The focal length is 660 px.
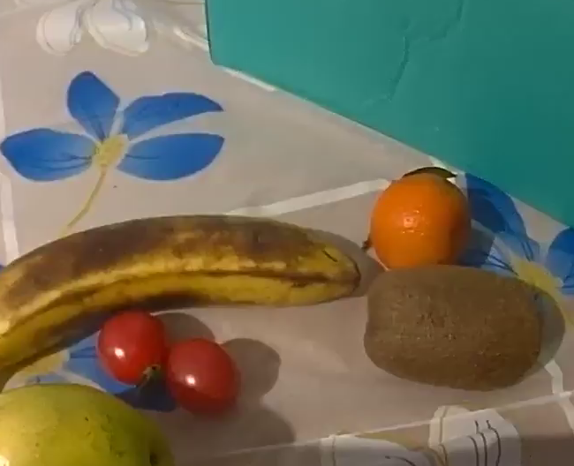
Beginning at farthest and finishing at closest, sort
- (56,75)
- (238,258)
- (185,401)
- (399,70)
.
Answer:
(56,75)
(399,70)
(238,258)
(185,401)

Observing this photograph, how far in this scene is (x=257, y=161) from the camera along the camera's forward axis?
1.022 feet

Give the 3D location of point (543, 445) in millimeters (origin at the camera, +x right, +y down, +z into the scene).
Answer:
(102, 76, 232)

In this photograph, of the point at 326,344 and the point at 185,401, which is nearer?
the point at 185,401

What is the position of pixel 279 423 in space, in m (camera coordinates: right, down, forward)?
(-0.002, 0.068, 0.231)

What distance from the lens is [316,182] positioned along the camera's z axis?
30.5 cm

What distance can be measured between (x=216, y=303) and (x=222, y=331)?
0.039ft

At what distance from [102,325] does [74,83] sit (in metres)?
0.162

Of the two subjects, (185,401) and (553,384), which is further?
(553,384)

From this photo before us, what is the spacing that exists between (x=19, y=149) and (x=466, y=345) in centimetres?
23.0

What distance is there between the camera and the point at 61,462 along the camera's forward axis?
0.160m

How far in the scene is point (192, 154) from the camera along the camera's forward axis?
313 millimetres

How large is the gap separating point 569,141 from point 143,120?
204mm

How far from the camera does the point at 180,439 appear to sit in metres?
0.225

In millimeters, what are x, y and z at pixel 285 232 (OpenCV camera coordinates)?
(0, 0, 254)

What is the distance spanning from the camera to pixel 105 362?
226 millimetres

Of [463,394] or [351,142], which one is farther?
[351,142]

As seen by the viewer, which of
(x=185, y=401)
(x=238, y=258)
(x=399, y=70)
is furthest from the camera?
(x=399, y=70)

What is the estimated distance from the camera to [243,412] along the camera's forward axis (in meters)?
0.233

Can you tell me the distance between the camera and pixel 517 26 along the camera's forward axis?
0.248 metres

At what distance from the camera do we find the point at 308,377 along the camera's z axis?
24.4 cm

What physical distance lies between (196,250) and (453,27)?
0.143m

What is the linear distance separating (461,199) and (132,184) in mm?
147
